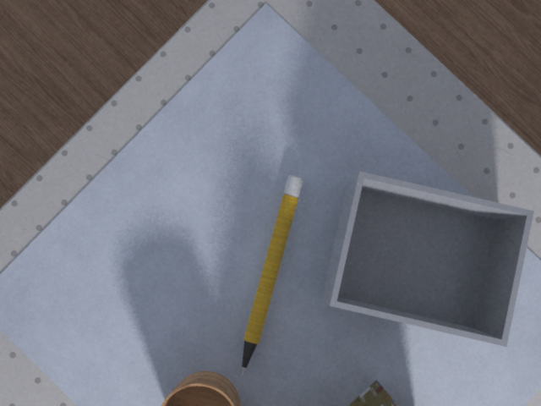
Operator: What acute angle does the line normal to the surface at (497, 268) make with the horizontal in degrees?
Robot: 0 degrees
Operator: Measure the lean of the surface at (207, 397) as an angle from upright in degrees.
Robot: 90 degrees
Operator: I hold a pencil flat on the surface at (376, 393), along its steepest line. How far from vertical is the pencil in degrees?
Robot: 0 degrees
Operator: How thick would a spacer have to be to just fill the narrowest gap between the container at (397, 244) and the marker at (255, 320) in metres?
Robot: 0.032 meters
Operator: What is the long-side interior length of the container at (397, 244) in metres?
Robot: 0.106 meters
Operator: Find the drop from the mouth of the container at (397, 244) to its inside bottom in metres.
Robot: 0.059 meters
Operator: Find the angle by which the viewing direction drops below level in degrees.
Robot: 86 degrees
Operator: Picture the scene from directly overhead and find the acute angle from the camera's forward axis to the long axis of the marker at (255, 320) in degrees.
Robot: 16 degrees
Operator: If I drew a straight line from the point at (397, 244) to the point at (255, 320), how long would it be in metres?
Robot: 0.116 meters
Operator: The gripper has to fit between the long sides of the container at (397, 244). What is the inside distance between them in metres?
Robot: 0.080 meters
